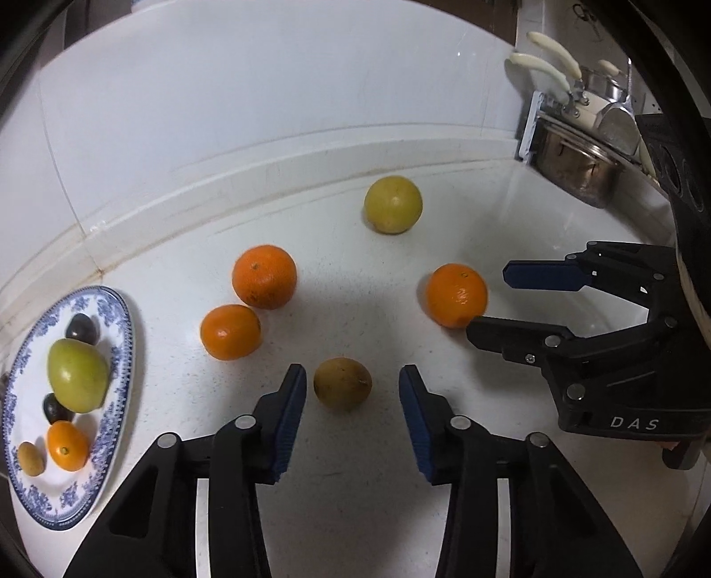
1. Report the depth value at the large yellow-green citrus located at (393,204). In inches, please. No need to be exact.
It's roughly 8in from the lens.
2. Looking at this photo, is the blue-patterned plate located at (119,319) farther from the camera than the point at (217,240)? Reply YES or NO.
NO
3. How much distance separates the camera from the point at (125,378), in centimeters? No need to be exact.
It's about 12cm away.
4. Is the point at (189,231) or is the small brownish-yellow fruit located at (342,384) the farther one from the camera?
I think the point at (189,231).
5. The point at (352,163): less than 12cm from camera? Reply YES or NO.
NO
